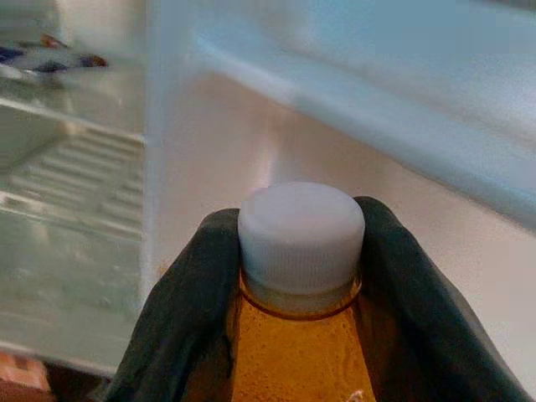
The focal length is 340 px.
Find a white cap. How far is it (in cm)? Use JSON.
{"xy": [301, 230], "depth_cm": 6.8}
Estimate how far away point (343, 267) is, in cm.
7.0
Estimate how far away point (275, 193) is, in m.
0.08
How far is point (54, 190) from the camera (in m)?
0.50
